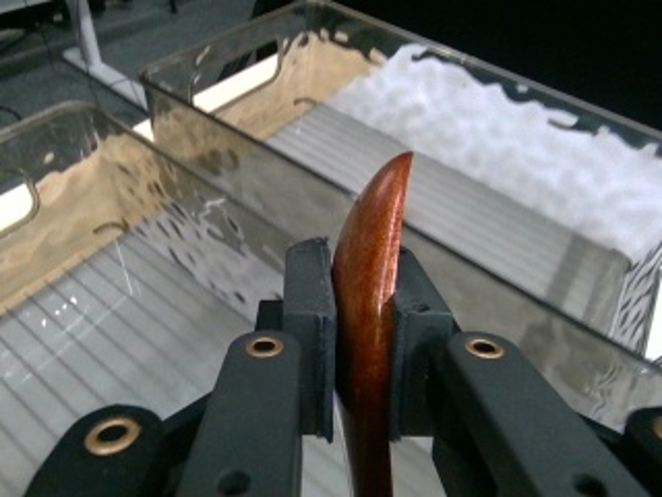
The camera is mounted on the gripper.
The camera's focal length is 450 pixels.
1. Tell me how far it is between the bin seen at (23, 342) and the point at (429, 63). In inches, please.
about 11 inches
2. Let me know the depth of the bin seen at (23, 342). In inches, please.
about 8 inches
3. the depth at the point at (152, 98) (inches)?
about 9 inches
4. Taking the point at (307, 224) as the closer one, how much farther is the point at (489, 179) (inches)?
about 4 inches
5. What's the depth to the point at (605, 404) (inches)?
about 6 inches
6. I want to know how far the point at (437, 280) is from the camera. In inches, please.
about 7 inches
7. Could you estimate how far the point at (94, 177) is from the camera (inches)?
about 8 inches
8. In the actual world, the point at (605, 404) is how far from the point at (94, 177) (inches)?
about 9 inches
